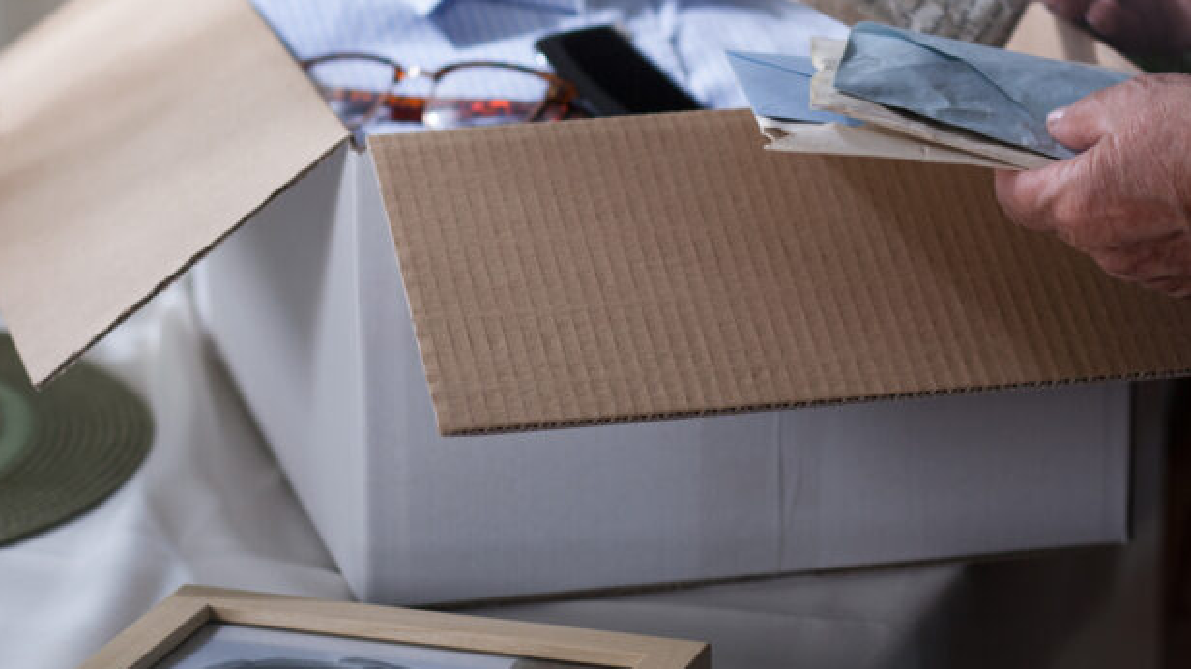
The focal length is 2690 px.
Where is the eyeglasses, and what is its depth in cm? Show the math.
Position in the image: (441, 95)
Edge pixels: (316, 84), (573, 99)
Size in the image = sqrt((573 - 316)**2 + (99 - 84)**2) = 257 px
Real size ~ 12.6 cm
Distance from the camera = focal length * real size / size in the image = 2690 * 12.6 / 257 = 131.9 cm
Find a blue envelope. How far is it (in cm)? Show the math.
Position in the image: (967, 84)
Edge pixels: (843, 60), (1130, 78)
Size in the image = sqrt((1130 - 843)**2 + (78 - 60)**2) = 288 px
Real size ~ 10.9 cm
Distance from the camera = focal length * real size / size in the image = 2690 * 10.9 / 288 = 101.8 cm
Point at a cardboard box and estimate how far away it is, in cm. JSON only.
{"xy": [555, 314], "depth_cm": 105.4}
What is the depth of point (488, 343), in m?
1.038
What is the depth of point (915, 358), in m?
1.072
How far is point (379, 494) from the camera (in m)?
1.115
